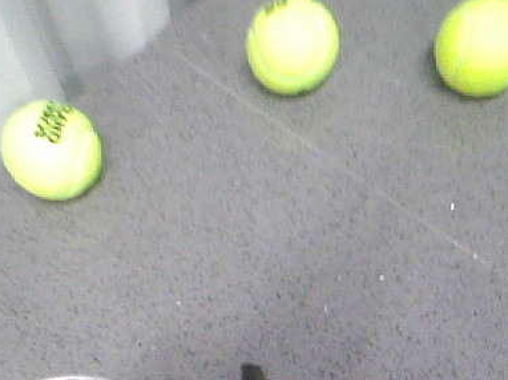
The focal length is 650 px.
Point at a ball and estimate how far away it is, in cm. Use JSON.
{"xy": [291, 37], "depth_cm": 46.6}
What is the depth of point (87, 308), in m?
0.447
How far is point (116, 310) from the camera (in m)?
0.444
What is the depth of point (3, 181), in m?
0.514
